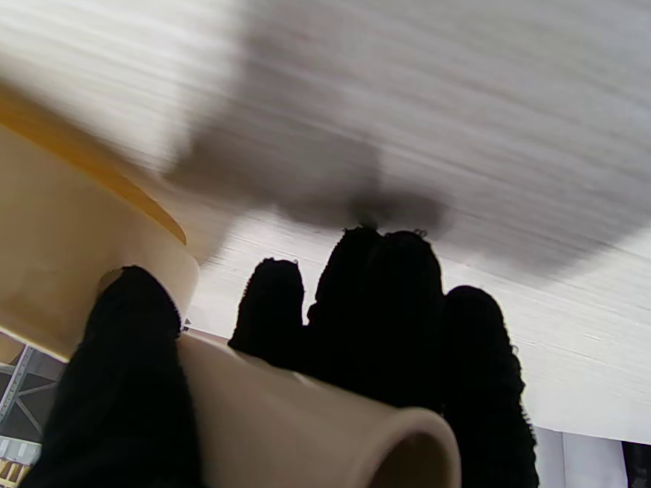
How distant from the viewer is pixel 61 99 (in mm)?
104

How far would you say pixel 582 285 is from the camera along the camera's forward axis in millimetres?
123

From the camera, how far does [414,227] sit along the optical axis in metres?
0.118

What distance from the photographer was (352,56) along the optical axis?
0.223 ft

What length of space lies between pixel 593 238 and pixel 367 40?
73mm

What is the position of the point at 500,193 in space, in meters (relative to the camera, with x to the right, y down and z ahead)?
(0.039, -0.011, 0.091)

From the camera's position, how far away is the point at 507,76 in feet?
0.207

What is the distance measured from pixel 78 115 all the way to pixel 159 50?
4.7 cm

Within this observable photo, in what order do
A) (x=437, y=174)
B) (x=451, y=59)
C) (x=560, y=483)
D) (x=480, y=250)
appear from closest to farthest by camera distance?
(x=451, y=59), (x=437, y=174), (x=480, y=250), (x=560, y=483)

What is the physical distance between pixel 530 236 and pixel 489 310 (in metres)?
0.028

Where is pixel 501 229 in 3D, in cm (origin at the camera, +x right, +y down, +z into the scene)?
(4.6, -0.4, 10.6)

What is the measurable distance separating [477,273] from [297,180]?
6.9cm

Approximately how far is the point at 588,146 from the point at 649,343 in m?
0.126

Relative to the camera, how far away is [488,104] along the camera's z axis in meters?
0.069

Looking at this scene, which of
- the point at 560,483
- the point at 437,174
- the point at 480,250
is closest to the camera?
the point at 437,174

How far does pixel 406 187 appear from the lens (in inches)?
3.90

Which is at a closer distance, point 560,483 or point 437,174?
point 437,174

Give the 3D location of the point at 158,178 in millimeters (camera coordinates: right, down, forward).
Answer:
(-55, -21, 135)

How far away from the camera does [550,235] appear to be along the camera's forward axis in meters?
0.101

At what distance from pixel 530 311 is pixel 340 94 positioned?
12.2cm

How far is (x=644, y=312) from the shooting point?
0.128m

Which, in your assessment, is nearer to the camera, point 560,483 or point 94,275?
point 94,275

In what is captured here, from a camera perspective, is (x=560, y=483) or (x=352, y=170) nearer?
(x=352, y=170)
